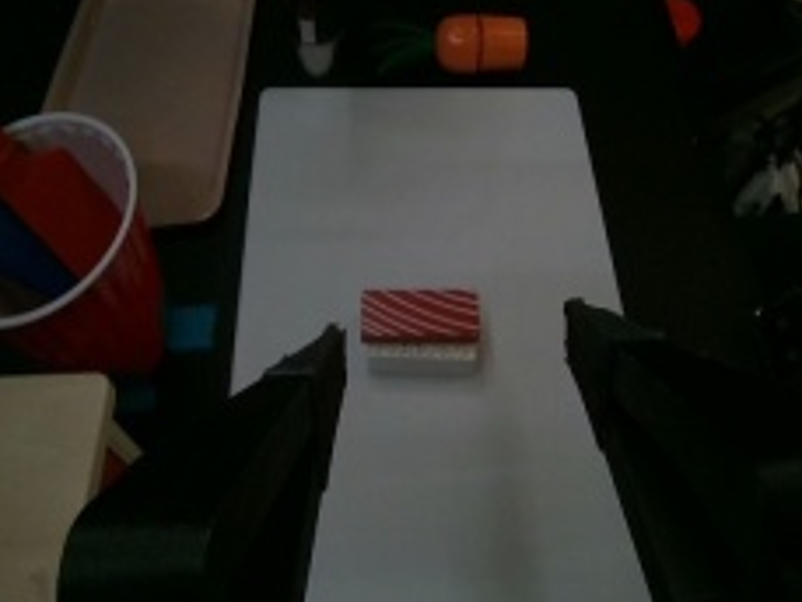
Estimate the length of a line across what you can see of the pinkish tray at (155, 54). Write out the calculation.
Real span: about 14.7 cm
Edge pixels: (57, 72), (236, 105)
Apparent span = sqrt((236 - 57)^2 + (105 - 72)^2) = 182 px
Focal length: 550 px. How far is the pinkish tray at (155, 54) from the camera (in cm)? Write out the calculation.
Distance = focal length * real span / apparent span = 550 * 14.7 / 182 = 44.4 cm
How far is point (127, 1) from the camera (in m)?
0.49
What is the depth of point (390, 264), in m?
0.40
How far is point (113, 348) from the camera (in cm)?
30.0
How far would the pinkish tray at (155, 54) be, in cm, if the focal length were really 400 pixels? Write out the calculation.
Distance = focal length * real span / apparent span = 400 * 14.7 / 182 = 32.3 cm
